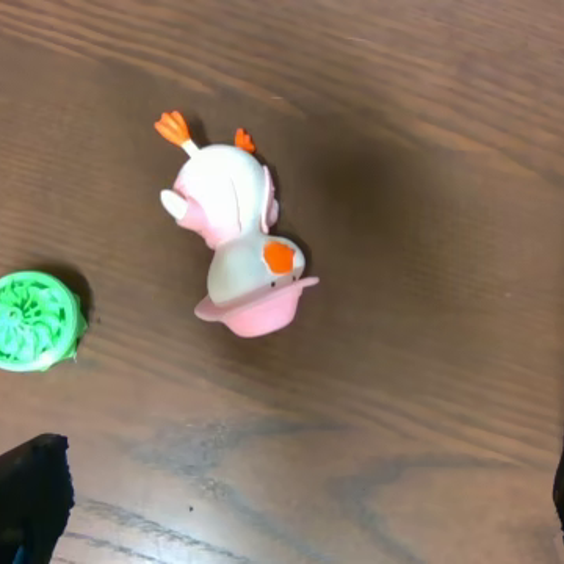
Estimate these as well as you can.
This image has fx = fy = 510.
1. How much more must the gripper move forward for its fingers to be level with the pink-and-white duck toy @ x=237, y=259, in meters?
0.162
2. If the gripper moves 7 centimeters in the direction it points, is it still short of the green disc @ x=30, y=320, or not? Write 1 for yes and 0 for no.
1
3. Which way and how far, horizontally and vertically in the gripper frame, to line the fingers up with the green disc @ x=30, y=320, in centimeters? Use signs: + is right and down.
(-14.0, 5.9)
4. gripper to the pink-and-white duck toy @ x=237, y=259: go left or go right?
left
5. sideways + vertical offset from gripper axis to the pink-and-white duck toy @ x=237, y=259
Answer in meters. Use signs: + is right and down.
(-0.034, 0.029)
